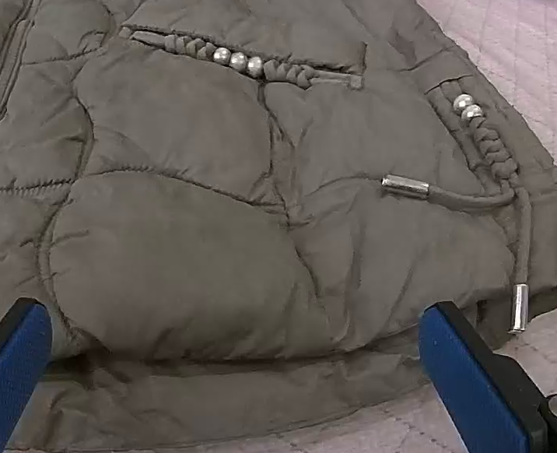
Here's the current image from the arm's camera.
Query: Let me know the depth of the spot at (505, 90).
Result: 33.6 cm
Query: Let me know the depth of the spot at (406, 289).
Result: 17.9 cm
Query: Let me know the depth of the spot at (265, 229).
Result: 18.3 cm
